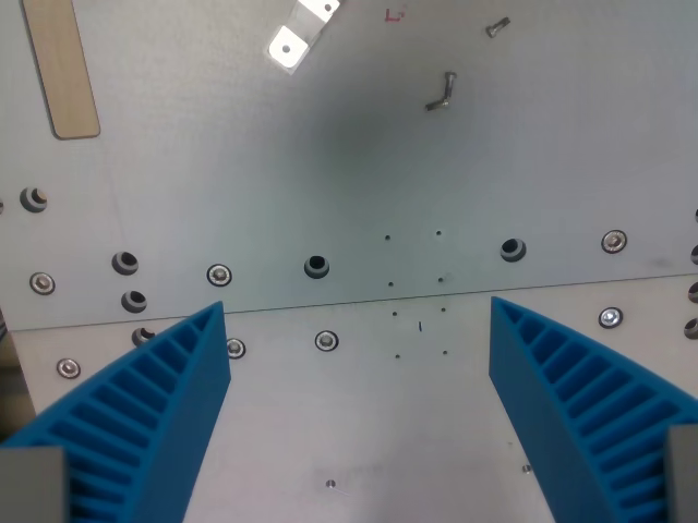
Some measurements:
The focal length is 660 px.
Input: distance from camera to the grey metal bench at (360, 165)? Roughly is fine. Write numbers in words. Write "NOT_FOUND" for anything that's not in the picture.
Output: Thirty-five centimetres.
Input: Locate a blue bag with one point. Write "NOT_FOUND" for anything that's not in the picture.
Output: NOT_FOUND
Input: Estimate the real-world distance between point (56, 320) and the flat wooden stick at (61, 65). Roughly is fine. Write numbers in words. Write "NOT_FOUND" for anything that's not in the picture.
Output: Fifteen centimetres.
